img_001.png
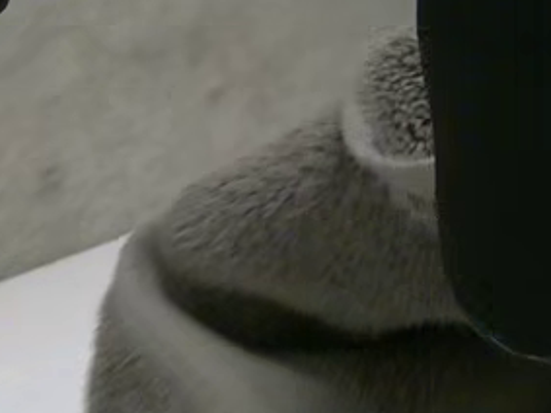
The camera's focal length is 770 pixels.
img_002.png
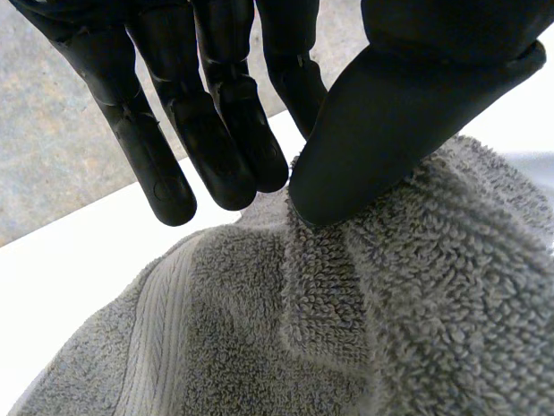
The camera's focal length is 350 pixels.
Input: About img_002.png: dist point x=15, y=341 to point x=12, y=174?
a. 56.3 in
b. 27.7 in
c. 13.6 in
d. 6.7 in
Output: c. 13.6 in
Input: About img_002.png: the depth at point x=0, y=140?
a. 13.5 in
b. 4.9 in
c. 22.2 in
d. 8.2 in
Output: c. 22.2 in
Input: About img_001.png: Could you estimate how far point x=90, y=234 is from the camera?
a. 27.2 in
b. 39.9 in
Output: a. 27.2 in
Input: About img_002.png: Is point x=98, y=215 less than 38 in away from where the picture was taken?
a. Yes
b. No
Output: a. Yes
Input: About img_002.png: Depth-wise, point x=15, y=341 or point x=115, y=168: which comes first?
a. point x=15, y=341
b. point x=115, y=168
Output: a. point x=15, y=341
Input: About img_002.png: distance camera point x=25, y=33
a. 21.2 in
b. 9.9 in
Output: a. 21.2 in
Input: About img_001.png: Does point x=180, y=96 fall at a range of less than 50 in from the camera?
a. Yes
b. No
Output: a. Yes
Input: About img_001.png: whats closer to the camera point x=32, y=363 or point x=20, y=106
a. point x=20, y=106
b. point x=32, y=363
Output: b. point x=32, y=363
